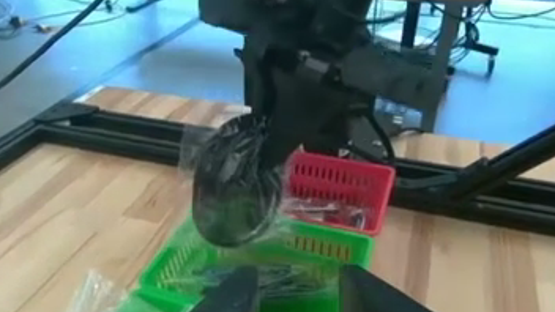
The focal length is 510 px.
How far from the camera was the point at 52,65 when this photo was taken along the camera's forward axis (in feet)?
10.617

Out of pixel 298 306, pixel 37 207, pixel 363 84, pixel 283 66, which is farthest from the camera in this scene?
pixel 37 207

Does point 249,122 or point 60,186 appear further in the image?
point 60,186

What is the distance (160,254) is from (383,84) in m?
0.209

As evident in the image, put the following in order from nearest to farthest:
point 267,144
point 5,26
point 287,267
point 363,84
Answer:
point 363,84 < point 267,144 < point 287,267 < point 5,26

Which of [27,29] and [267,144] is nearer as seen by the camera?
[267,144]

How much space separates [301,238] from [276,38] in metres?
0.184

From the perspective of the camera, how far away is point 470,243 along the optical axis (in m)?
0.493

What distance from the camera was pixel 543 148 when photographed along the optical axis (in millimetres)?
472

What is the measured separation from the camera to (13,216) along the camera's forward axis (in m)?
0.512

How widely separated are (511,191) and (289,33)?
35.8 cm

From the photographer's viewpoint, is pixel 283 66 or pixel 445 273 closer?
pixel 283 66

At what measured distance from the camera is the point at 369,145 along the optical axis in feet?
1.865

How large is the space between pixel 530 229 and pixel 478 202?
0.055 meters

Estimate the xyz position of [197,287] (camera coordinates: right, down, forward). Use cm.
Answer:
(-5.7, 9.4, 35.7)

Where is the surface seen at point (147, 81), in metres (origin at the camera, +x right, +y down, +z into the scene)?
(-0.768, -0.436, 3.027)

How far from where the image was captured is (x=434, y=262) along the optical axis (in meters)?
0.469

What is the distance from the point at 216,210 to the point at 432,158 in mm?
382

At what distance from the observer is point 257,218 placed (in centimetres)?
33.6

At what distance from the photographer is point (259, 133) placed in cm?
33.7

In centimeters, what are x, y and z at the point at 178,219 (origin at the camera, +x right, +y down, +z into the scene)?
(-10.1, 6.5, 51.4)

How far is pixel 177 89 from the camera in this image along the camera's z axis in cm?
291.2

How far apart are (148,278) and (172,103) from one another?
0.445m
